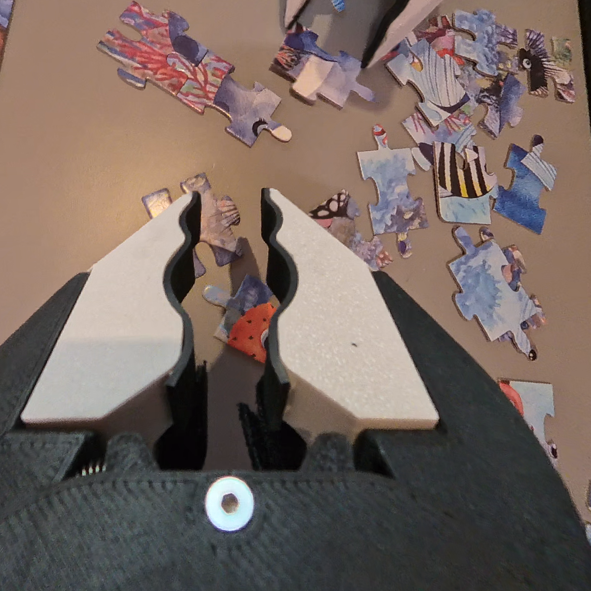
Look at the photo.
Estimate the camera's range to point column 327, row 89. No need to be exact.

8 in

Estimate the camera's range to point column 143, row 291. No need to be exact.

3 in

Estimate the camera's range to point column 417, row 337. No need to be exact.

3 in

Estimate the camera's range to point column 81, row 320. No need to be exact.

3 in

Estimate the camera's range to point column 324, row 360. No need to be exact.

3 in

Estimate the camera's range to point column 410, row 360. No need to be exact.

3 in

